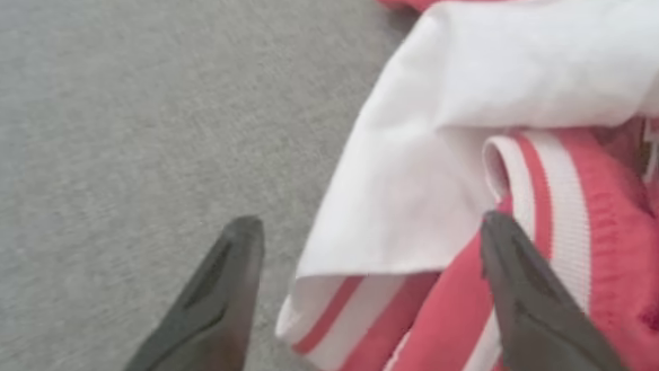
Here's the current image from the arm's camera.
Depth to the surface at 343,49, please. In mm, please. 198 millimeters.
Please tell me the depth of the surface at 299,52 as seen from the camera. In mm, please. 196 millimeters.
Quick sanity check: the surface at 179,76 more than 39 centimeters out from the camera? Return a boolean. False
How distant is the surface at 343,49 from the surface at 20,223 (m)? 0.116 meters.
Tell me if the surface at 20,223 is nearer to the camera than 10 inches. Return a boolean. True
